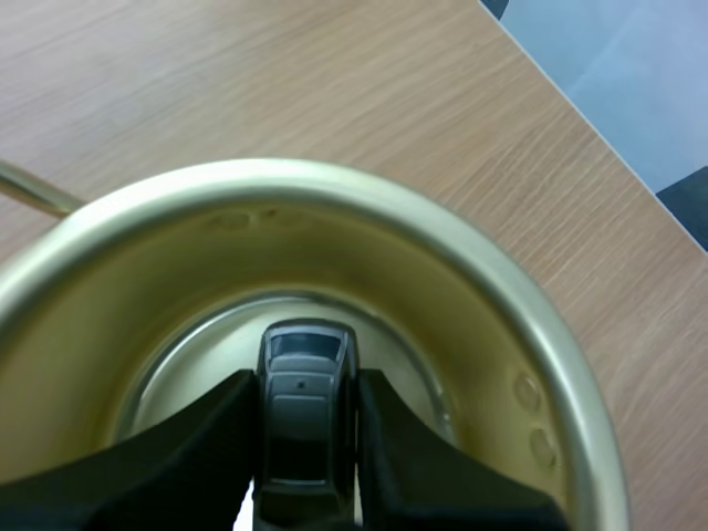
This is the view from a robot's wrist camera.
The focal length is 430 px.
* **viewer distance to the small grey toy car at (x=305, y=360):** 108 millimeters
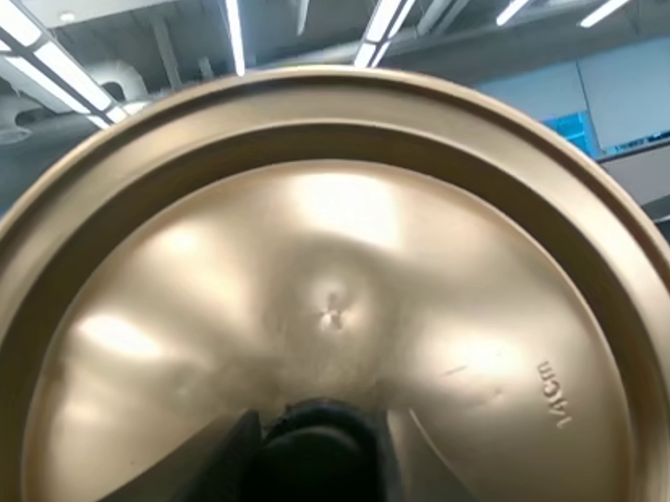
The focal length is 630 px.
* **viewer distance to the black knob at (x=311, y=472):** 113 millimeters
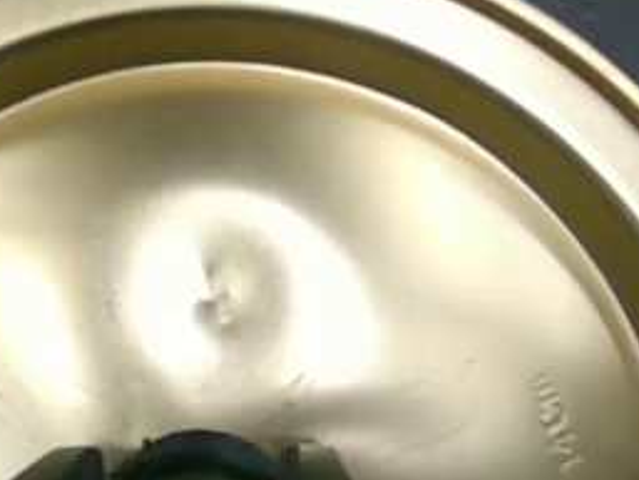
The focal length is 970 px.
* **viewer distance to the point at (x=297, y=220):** 142 millimeters
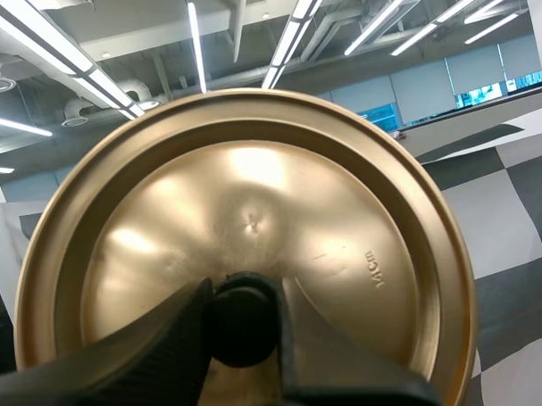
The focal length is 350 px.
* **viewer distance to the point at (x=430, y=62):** 4885 millimeters
